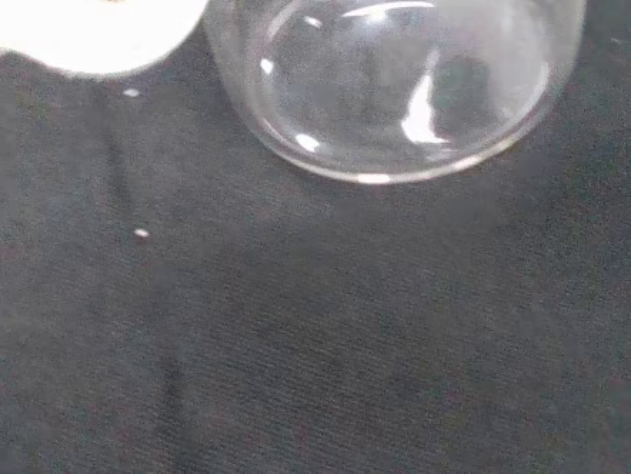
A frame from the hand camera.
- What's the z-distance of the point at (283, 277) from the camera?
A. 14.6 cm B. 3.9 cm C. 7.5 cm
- A. 14.6 cm
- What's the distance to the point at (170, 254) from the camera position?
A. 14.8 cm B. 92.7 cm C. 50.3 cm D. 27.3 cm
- A. 14.8 cm
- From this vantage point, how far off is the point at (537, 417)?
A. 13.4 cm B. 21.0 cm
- A. 13.4 cm
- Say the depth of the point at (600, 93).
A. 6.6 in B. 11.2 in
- A. 6.6 in
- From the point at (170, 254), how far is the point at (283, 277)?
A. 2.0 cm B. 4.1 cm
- A. 2.0 cm
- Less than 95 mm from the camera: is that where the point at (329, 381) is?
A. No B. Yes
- A. No
